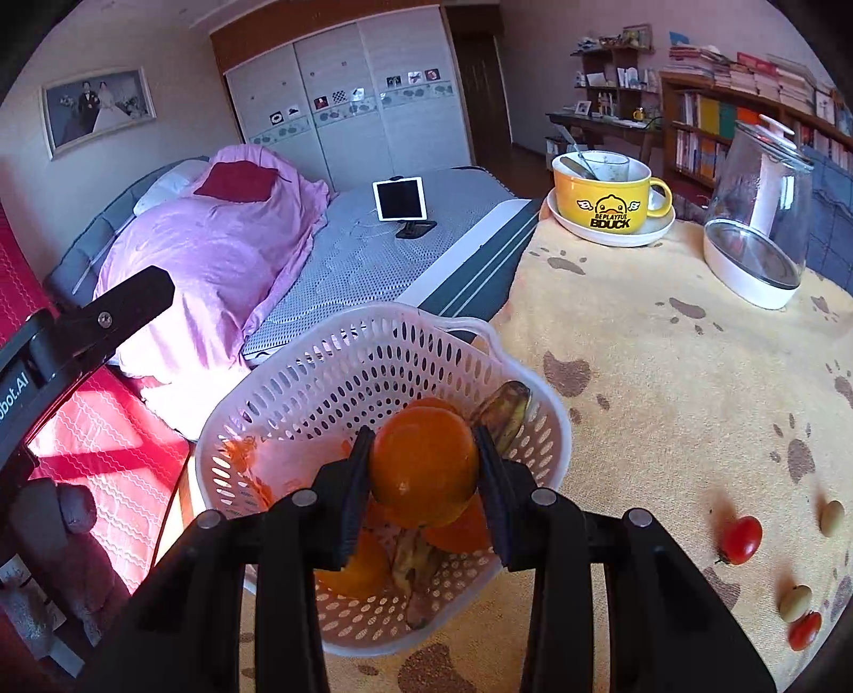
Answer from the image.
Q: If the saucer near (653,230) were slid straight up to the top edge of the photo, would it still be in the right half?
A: yes
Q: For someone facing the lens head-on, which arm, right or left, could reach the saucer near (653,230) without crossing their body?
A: left
